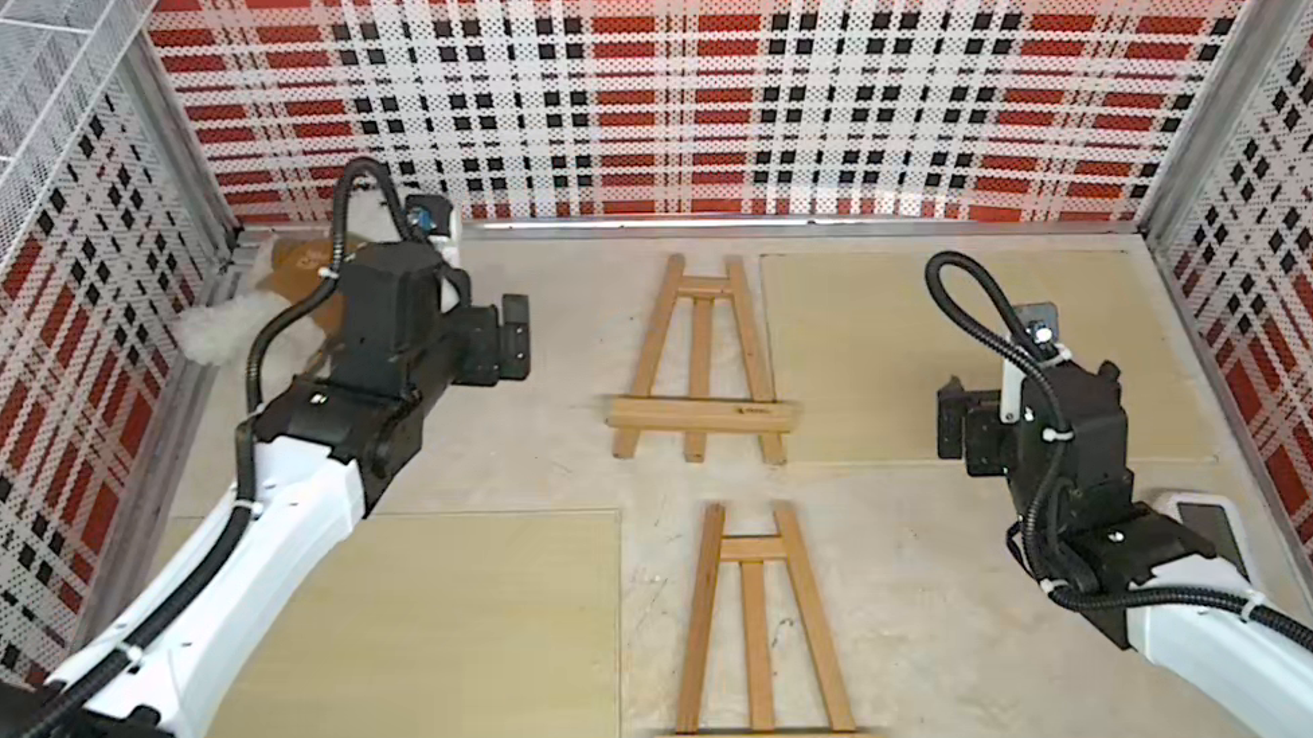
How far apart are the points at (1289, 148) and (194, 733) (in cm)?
111.4
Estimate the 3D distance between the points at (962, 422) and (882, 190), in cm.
53.7
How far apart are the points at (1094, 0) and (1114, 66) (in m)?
0.098
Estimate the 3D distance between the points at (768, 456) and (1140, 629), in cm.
47.9
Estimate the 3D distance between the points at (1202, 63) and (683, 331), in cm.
65.0
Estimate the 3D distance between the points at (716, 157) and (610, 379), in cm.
33.1
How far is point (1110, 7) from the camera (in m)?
1.052
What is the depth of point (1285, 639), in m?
0.524
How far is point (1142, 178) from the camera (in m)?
1.220
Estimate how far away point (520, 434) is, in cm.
104.0
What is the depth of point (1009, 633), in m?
0.892
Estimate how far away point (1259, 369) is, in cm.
108.3
